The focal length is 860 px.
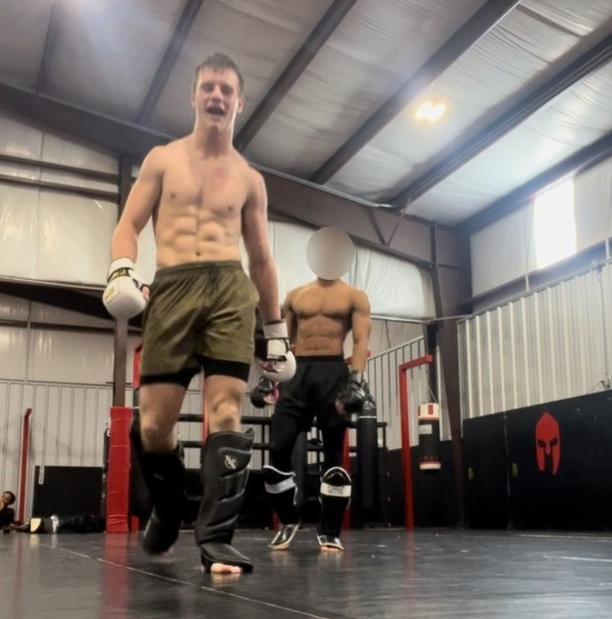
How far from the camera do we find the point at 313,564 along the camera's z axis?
91.1 inches

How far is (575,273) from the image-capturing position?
6945mm

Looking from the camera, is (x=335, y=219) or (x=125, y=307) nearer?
(x=125, y=307)

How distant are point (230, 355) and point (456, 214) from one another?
7.05 meters

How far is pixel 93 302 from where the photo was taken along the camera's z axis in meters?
9.98

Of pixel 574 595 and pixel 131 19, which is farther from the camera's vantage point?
pixel 131 19

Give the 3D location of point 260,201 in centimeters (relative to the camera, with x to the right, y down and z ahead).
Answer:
(-12, -28, 221)

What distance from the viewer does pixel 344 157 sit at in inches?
308

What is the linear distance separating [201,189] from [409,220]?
22.5 ft

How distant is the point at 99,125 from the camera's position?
26.9 ft

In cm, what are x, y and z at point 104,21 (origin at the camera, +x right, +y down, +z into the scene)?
(-154, -220, 656)

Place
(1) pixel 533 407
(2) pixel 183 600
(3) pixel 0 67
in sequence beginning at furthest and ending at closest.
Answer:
(3) pixel 0 67 > (1) pixel 533 407 > (2) pixel 183 600

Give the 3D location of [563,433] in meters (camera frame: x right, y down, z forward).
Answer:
(1.74, 0.84, 5.82)

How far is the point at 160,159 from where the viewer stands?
2139 mm

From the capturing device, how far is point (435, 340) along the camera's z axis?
899 cm

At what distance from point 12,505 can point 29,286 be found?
2379mm

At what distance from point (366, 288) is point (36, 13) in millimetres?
3900

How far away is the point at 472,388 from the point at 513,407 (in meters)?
0.79

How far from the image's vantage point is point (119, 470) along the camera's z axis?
650 centimetres

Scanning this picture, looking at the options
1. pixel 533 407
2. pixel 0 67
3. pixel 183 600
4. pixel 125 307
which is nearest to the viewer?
pixel 183 600

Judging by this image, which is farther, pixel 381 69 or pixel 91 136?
pixel 91 136

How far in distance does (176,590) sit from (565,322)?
5.97m

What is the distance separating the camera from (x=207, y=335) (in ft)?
6.67
